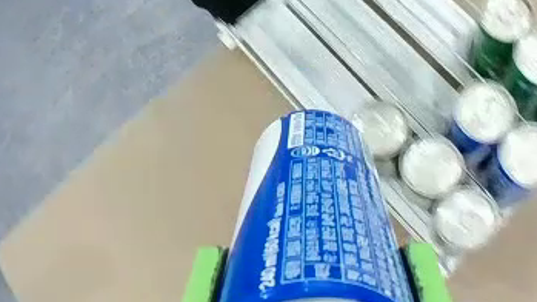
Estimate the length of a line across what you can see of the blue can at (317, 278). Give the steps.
Physical size ~ 4.3 cm
Opposite edges: (220, 278), (408, 278)
Size in the image = 408 - 220 = 188 px
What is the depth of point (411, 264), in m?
0.134
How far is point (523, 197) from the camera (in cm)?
47.6
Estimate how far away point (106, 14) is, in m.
1.788
